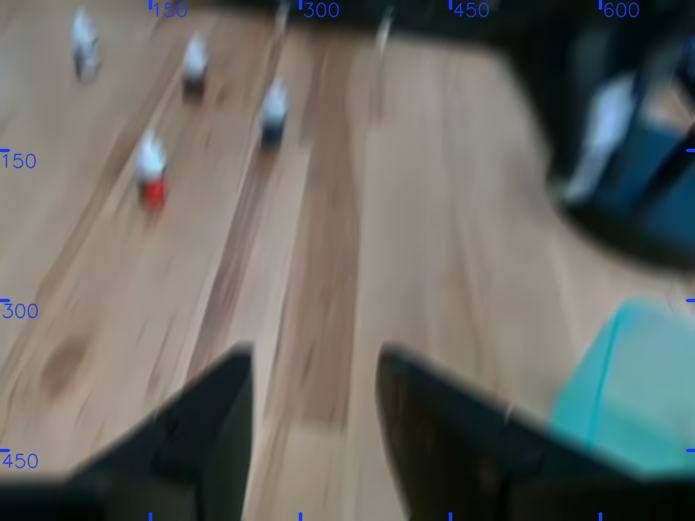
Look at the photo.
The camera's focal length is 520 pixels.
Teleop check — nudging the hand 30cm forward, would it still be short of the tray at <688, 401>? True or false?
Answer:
False.
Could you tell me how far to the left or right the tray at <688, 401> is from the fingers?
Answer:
20.6cm to the right.
